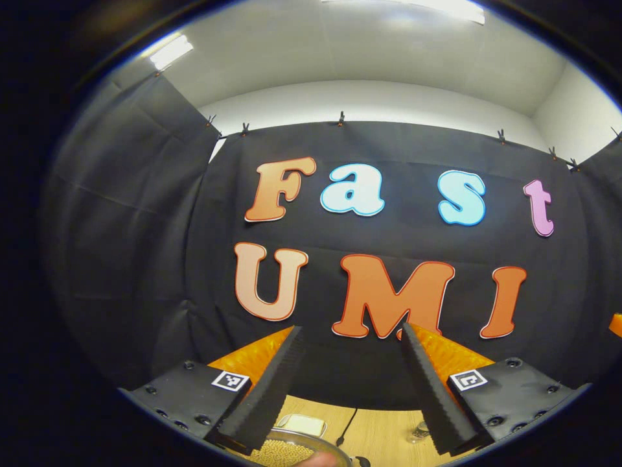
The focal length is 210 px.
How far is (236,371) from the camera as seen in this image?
80mm

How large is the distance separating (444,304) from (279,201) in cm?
76.0

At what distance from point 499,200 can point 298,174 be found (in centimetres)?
83.8

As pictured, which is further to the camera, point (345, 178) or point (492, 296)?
point (345, 178)

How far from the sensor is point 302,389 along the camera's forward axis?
609 millimetres

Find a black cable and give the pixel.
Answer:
(341, 440)

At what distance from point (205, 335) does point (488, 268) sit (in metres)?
1.284

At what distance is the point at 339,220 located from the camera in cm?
72.6

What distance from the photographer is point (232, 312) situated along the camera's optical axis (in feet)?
2.659

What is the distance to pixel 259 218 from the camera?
857 mm

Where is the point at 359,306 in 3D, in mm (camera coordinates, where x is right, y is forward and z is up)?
(148, 617, -268)

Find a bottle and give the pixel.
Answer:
[420,431]

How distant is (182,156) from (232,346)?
1113 mm

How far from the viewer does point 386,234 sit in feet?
2.136

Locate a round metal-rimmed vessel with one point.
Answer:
[287, 449]

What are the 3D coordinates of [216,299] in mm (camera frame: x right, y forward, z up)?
(-456, 855, -337)

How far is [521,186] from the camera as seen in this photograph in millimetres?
494

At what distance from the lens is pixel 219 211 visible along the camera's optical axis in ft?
3.137

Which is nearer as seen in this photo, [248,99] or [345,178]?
[345,178]
